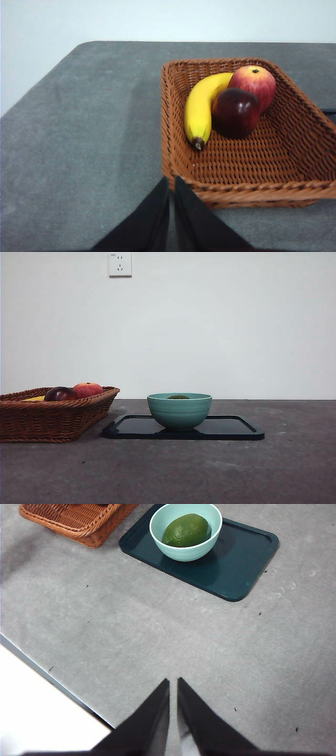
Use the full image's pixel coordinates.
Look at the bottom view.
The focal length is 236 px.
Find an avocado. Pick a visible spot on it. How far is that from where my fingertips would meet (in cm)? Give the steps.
Where the fingertips would meet: pixel (174, 686), depth ≈ 12.3 cm
Avocado: pixel (186, 530), depth ≈ 38.8 cm
Ahead = object depth − fingertip depth = 38.8 − 12.3 = 26.5 cm
Right of the fingertips ≈ 2.2 cm
Down from the fingertips ≈ -19.2 cm
Distance = √(ahead² + right² + down²) = √(26.5² + 2.2² + (-19.2)²) = 32.8 cm
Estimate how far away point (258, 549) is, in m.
0.423
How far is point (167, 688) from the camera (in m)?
0.110
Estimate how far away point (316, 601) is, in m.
0.367
